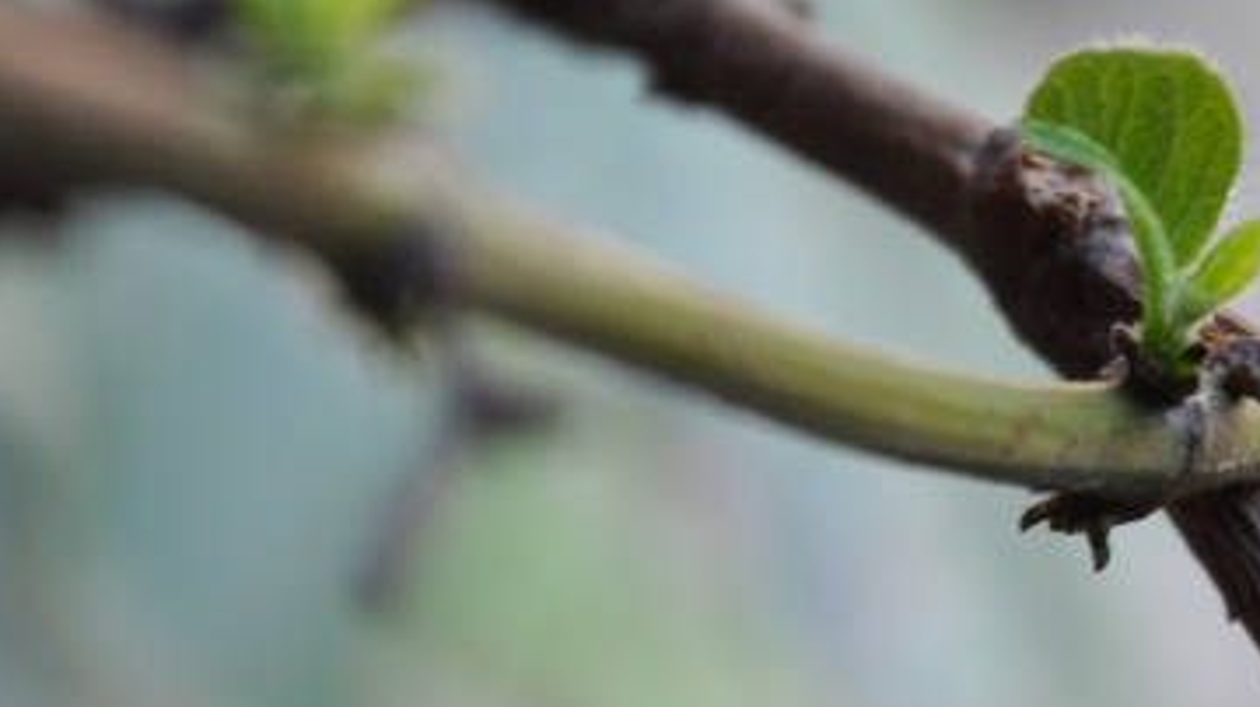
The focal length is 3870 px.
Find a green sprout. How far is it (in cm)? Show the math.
Location: (1160, 176)
Opposite edges: (1107, 47), (1191, 376)
Apparent span = sqrt((1191 - 1107)**2 + (376 - 47)**2) = 340 px
Real span ~ 1.4 cm
Depth = focal length * real span / apparent span = 3870 * 1.4 / 340 = 15.9 cm
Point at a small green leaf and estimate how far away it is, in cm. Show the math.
Location: (1139, 229)
Opposite edges: (1041, 89), (1177, 362)
Apparent span = sqrt((1177 - 1041)**2 + (362 - 89)**2) = 305 px
Real span ~ 1.2 cm
Depth = focal length * real span / apparent span = 3870 * 1.2 / 305 = 15.2 cm
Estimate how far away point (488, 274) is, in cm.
20.1
